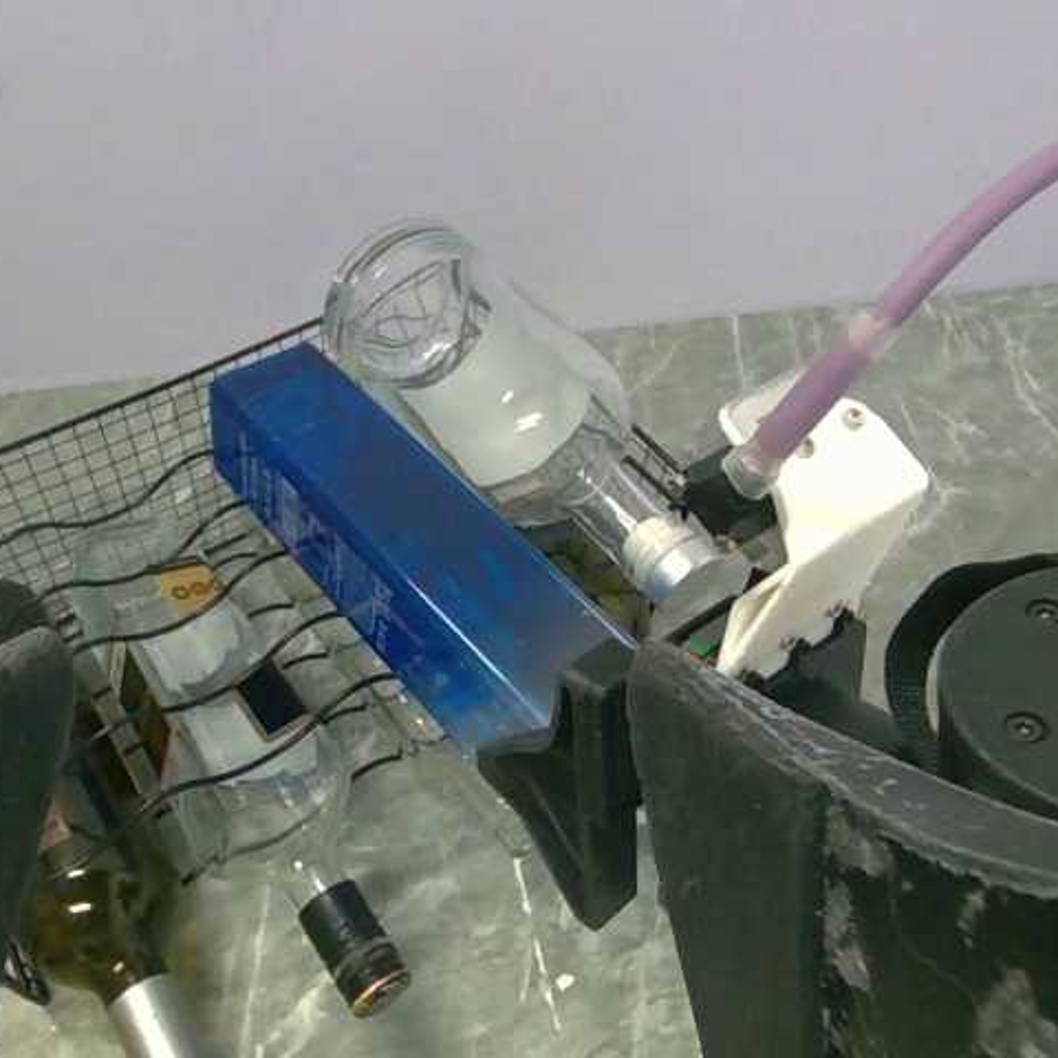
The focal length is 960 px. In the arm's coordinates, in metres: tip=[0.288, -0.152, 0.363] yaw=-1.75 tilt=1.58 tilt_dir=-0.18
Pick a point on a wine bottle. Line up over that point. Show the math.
Wine bottle: pixel (263, 816)
Going straight down, the gripper lands: below the image
Offset right in the image ≈ -0.043 m
Offset up in the image ≈ 0.094 m
Image right, in the arm's axes = (cos(yaw), sin(yaw)) = (cos(-1.75), sin(-1.75)) = (-0.178, -0.984)
Image up, in the arm's axes = (-sin(yaw), cos(yaw)) = (0.984, -0.178)
Move = offset right · image right + offset up · image up = -0.043 · (-0.178, -0.984) + 0.094 · (0.984, -0.178) = (0.100, 0.026) m
Target = tip + move = (0.288, -0.152) + (0.100, 0.026) = (0.388, -0.126) m
Distance to move = √(0.100² + 0.026²) = 0.103 m
Already lined up (within 0.02 m)? 0.103 ≥ 0.02, so no
